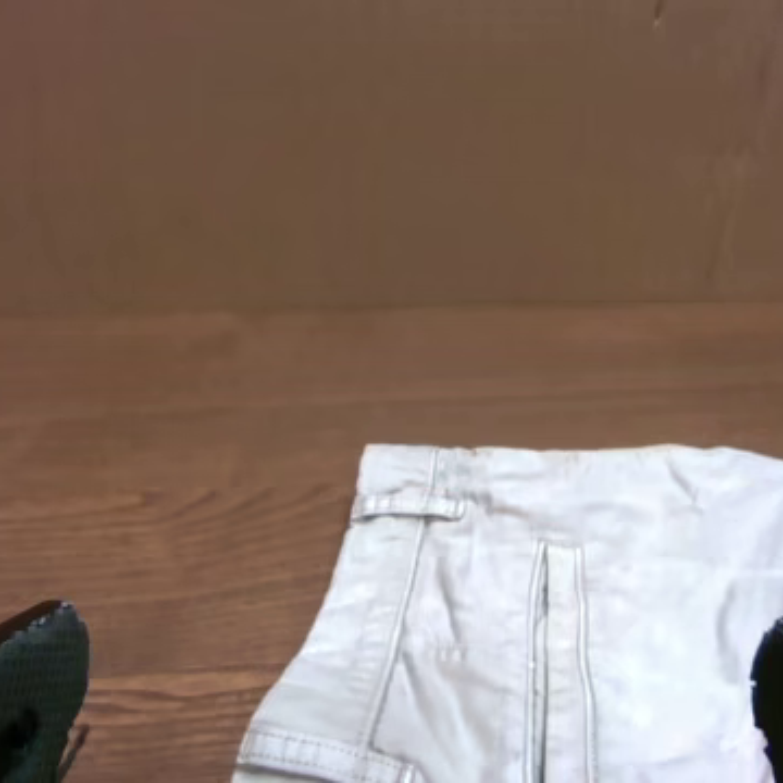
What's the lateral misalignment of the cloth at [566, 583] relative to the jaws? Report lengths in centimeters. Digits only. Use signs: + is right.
+6.5
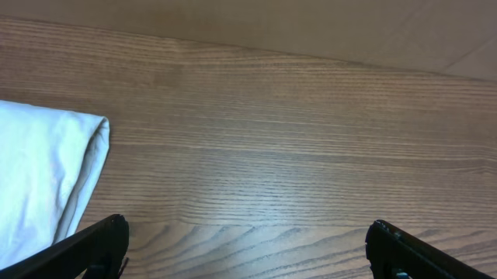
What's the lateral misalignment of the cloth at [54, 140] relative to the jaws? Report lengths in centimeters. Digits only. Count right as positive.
-18.1
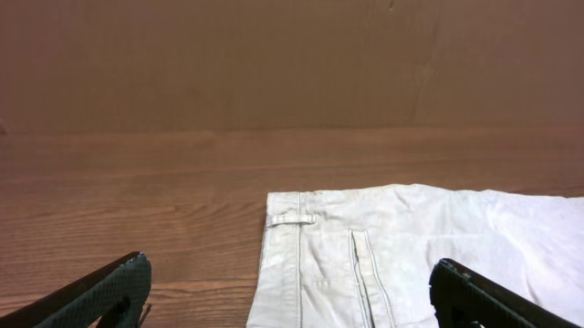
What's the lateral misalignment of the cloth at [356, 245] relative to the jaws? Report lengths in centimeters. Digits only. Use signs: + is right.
+6.9
